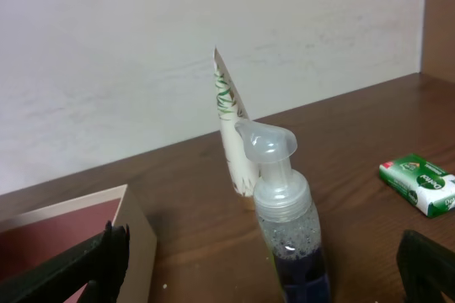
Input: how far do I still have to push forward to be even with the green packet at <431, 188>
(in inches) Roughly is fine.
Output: 7 in.
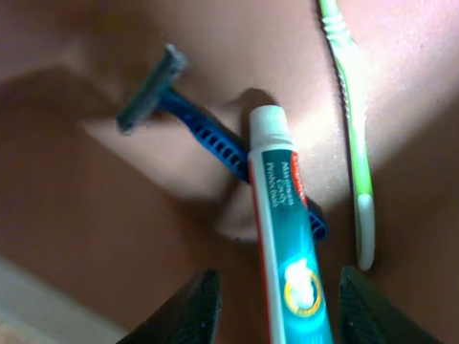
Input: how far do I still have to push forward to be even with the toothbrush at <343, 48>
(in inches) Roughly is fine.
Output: 3 in.
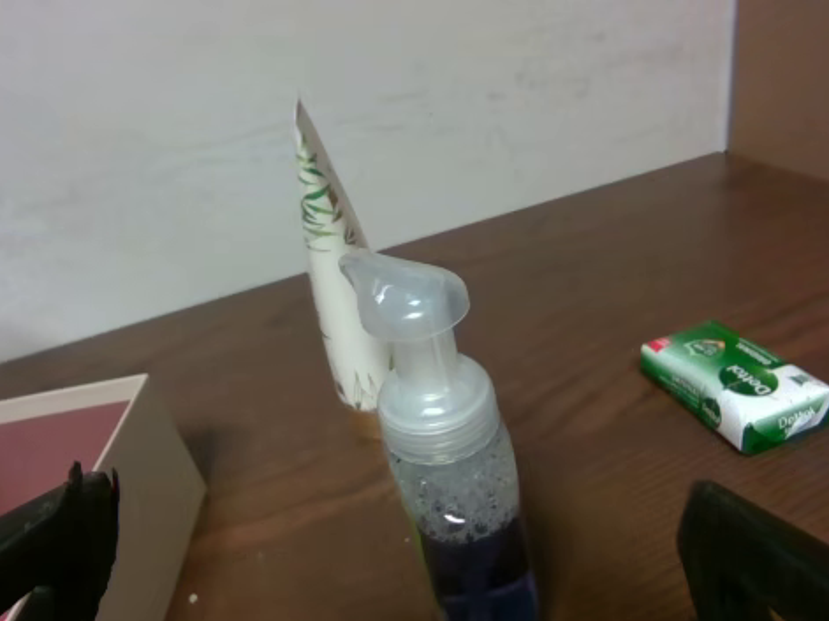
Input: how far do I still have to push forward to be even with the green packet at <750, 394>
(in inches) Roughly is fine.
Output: 7 in.
